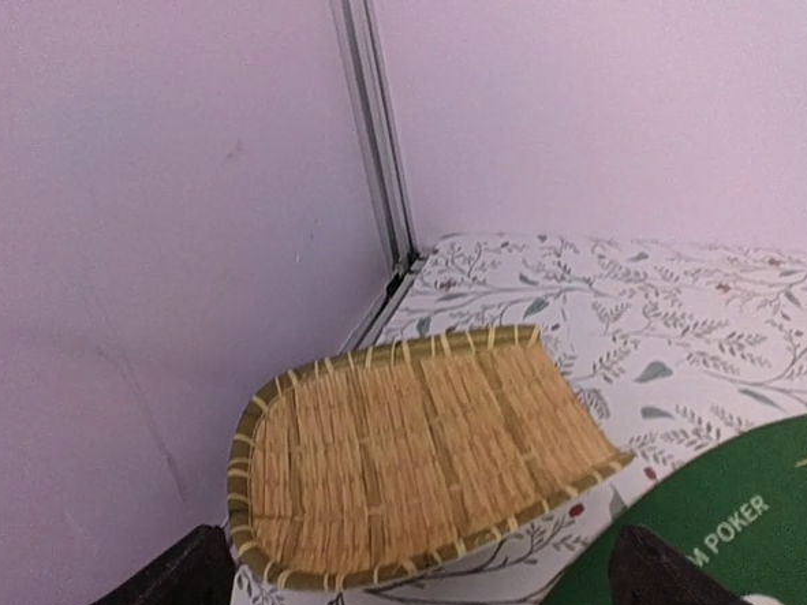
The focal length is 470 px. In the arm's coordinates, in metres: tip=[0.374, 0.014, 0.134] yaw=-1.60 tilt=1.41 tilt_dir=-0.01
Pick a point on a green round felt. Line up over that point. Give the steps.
Green round felt: pixel (761, 511)
Spot straight below the gripper: below the picture
Gap right in the picture ≈ 0.170 m
Gap up in the picture ≈ 0.051 m
Picture right, in the arm's axes = (cos(yaw), sin(yaw)) = (cos(-1.60), sin(-1.60)) = (-0.029, -1.000)
Picture up, in the arm's axes = (-sin(yaw), cos(yaw)) = (1.000, -0.029)
Move = gap right × picture right + gap up × picture up = 0.170 × (-0.029, -1.000) + 0.051 × (1.000, -0.029) = (0.046, -0.171) m
Goal = tip + move = (0.374, 0.014) + (0.046, -0.171) = (0.420, -0.157) m
Length of the move = √(0.046² + (-0.171)²) = 0.177 m
Lined up before the move (within 0.02 m)? 0.177 ≥ 0.02, so no
